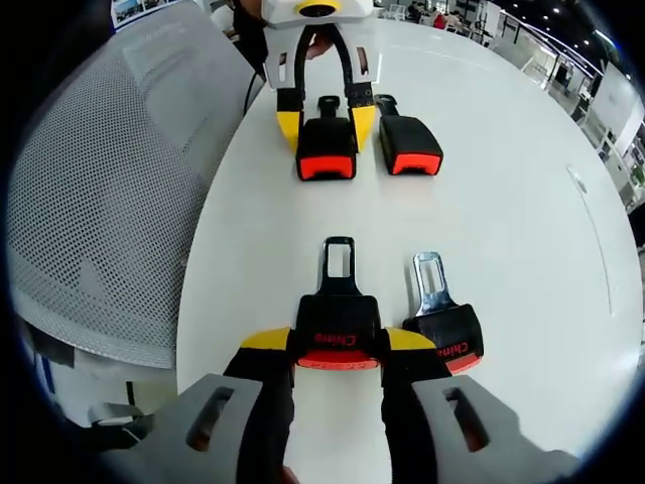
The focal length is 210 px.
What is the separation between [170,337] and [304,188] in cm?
18.2

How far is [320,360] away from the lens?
0.108 m

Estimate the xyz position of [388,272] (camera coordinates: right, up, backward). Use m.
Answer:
(0.041, -0.022, -0.145)

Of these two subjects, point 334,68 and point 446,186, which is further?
point 334,68

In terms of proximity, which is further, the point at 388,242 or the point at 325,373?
the point at 388,242

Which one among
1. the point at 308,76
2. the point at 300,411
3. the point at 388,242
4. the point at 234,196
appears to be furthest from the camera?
the point at 308,76

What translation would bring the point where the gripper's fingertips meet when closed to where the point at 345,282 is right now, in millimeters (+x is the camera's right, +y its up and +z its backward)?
(6, 35, -12)

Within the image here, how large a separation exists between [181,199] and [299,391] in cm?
20.7

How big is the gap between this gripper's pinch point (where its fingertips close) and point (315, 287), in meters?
0.037

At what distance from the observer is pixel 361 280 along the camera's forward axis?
0.471 feet

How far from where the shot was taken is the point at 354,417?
4.04 inches

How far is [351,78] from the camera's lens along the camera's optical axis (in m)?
0.143

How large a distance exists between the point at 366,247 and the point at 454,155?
0.157 meters

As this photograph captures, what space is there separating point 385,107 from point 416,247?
0.595ft

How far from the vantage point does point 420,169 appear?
0.575ft

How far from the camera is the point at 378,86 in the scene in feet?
0.874

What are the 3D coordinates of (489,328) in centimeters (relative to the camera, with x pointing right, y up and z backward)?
(12.3, -6.7, -12.1)

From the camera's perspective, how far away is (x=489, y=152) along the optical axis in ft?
0.663

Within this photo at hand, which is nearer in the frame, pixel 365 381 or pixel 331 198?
pixel 365 381

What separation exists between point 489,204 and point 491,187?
28mm

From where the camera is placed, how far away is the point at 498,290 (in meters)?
0.132

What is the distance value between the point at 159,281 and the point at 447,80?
1.790 ft

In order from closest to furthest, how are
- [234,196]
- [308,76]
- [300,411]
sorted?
[300,411] → [234,196] → [308,76]

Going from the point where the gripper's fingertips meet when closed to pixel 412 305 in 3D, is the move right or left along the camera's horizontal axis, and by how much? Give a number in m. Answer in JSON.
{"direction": "right", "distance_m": 0.053}

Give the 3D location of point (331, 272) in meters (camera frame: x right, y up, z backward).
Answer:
(0.001, -0.022, -0.147)

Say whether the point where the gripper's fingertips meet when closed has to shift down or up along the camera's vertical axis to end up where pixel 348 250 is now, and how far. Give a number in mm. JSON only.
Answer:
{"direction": "up", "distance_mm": 55}

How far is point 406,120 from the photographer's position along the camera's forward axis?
18.2 cm
